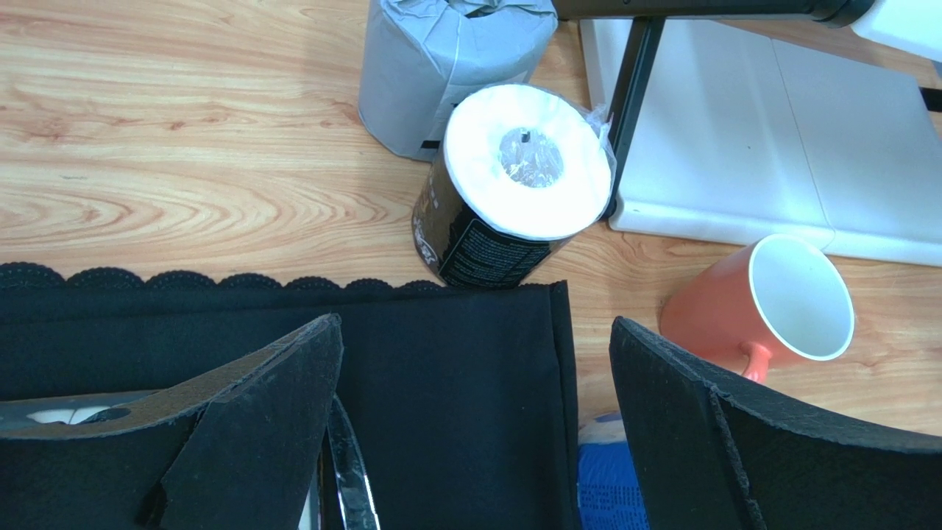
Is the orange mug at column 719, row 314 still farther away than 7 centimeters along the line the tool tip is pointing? yes
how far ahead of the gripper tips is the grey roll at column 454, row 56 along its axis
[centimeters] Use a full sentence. The forward offset of the grey roll at column 454, row 56 from the gripper's fingertips along the tool axis is 18.0 centimeters.
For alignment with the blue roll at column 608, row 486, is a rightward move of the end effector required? yes
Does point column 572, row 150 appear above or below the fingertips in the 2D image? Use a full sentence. Point column 572, row 150 appears above the fingertips in the 2D image.
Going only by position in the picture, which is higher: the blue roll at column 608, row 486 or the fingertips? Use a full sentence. The fingertips are higher in the picture.
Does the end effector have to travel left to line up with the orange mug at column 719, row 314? no
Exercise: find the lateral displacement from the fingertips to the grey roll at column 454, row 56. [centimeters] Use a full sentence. I need to move sideways to line up with the grey roll at column 454, row 56, and the move is 1.4 centimeters to the left.
